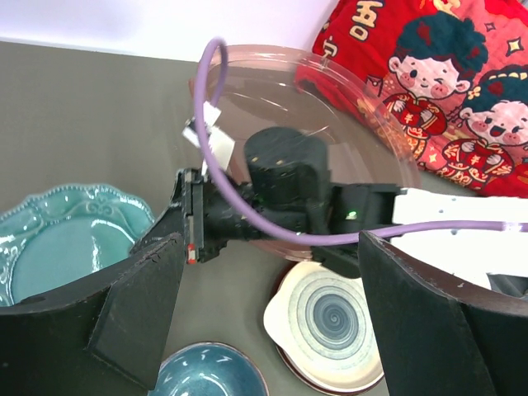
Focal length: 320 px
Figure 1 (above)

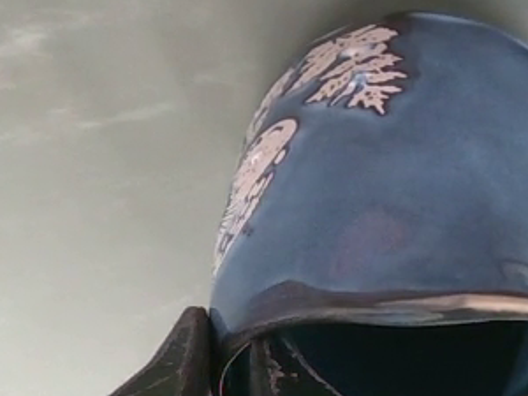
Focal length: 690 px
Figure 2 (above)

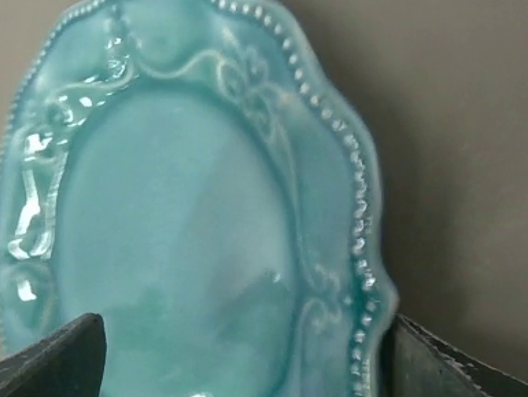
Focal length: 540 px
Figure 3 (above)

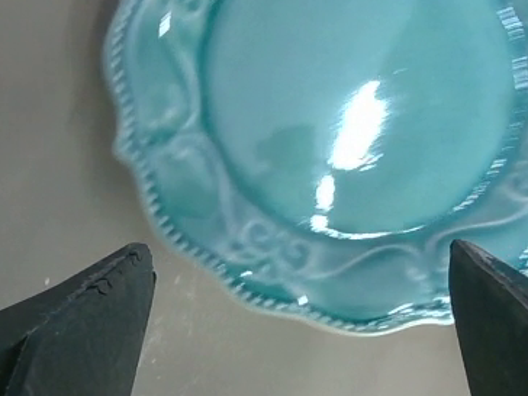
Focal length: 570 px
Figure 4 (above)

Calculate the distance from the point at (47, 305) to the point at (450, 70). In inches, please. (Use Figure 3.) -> 7.7 in
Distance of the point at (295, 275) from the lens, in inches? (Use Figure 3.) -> 6.2 in
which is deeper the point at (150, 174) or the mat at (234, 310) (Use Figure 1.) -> the point at (150, 174)
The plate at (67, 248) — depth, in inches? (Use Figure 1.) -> 14.9 in
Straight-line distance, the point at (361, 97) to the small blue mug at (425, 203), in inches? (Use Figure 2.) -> 1.2 in
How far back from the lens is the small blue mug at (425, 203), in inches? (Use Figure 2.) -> 4.7 in
